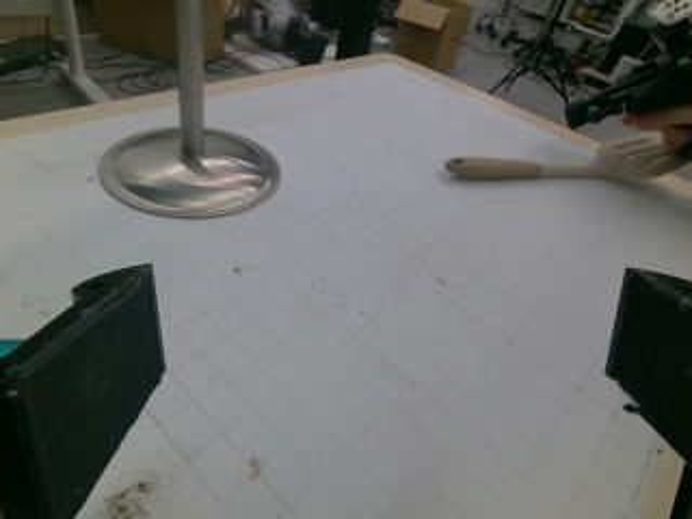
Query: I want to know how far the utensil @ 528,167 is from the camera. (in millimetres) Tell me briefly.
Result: The camera is 508 mm from the utensil @ 528,167.
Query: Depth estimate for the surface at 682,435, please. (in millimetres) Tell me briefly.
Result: Roughly 78 mm.
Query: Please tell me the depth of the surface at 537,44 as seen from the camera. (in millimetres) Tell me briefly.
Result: About 2970 mm.
